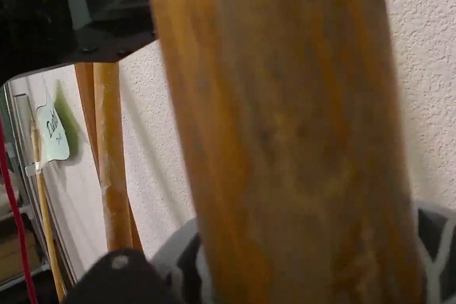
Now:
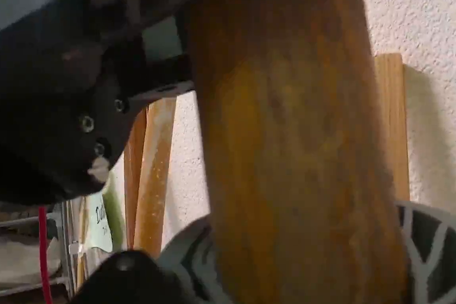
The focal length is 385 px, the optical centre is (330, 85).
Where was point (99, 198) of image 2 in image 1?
[50, 111]
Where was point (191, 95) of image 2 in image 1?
out of view
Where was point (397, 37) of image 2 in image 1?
out of view
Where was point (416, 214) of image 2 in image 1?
on the gripper
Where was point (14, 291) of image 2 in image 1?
out of view
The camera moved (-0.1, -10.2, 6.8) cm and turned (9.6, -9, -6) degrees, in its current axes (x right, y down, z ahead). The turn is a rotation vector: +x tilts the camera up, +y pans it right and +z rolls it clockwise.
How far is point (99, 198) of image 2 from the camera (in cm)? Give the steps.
In image 1: (50, 111)
Lens distortion: too large to triangulate
Estimated depth ~ 72.2 cm
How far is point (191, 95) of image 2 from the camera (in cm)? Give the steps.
In image 1: out of view, so can't triangulate
Estimated depth ~ 45.3 cm
